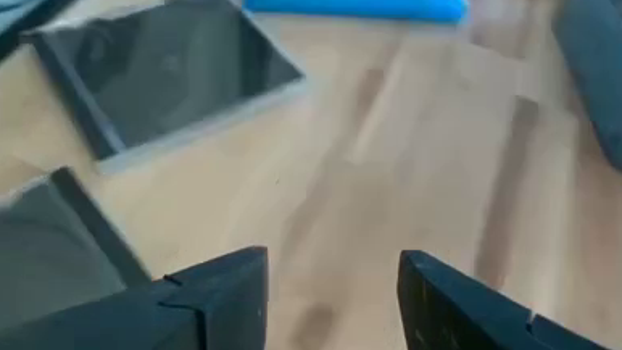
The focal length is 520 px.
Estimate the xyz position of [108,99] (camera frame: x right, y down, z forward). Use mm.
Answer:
(-126, -47, 315)

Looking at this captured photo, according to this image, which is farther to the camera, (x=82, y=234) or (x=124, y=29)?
(x=124, y=29)

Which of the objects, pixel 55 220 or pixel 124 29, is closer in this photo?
pixel 55 220

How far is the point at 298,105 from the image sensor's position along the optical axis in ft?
1.09

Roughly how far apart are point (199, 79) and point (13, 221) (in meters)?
0.14

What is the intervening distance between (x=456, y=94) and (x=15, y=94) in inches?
11.24

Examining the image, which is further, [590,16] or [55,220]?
[590,16]

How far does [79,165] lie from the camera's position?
28.6 centimetres

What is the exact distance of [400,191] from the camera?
0.30 meters

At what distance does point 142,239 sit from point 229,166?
0.07 metres

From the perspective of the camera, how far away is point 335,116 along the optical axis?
0.33 meters

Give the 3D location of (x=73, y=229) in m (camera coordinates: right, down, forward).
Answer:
(-0.122, 0.028, 0.259)

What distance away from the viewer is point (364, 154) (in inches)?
12.45

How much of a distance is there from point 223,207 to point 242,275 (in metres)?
0.20

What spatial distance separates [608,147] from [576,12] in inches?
4.42

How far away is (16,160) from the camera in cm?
28.2

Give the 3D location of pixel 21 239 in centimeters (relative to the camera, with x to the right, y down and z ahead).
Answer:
(-14.6, 3.2, 25.2)

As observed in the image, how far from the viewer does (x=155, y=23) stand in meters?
0.36

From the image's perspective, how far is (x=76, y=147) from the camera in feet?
0.96

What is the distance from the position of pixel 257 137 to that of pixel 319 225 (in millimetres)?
70

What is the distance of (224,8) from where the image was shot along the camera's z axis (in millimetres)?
381
